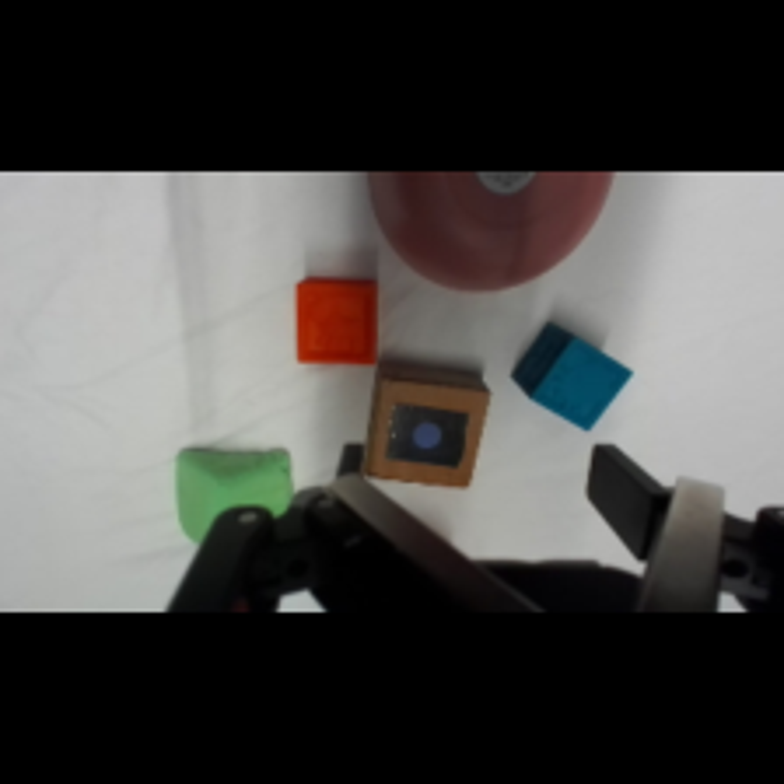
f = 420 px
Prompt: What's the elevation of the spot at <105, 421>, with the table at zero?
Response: 0.0 inches

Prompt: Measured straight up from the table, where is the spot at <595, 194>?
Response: 1.5 inches

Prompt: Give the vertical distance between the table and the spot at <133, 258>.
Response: 0.0 inches

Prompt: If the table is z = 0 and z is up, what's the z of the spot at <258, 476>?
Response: 1.1 inches

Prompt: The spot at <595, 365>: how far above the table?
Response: 1.9 inches

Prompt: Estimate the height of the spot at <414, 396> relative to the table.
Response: 1.4 inches

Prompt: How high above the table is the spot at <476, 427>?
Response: 1.5 inches

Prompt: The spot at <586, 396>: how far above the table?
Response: 2.0 inches

